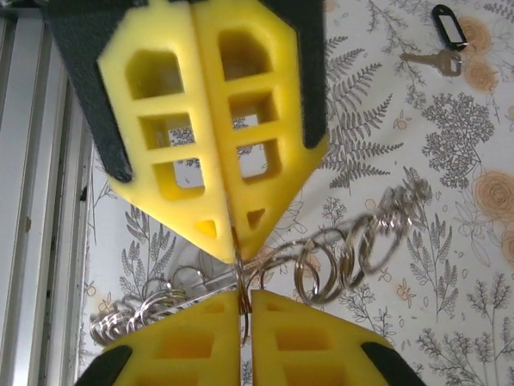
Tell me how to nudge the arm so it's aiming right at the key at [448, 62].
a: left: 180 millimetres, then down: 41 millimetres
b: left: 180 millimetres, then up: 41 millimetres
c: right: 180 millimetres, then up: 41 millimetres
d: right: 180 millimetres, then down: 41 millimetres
c
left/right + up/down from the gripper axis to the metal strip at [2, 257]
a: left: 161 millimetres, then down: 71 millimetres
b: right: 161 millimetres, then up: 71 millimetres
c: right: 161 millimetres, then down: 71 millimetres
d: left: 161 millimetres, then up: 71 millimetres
a
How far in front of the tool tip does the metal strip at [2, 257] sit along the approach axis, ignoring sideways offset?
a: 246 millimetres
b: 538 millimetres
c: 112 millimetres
c
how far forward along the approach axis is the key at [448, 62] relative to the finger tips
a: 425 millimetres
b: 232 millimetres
b
